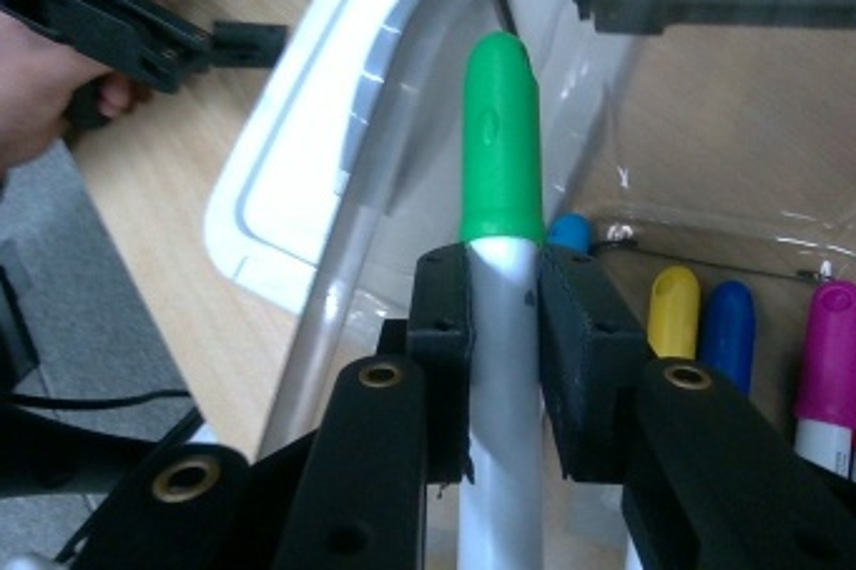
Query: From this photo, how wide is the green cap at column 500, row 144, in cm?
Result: 1.7 centimeters.
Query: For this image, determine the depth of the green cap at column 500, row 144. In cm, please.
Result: 11.2 centimeters.
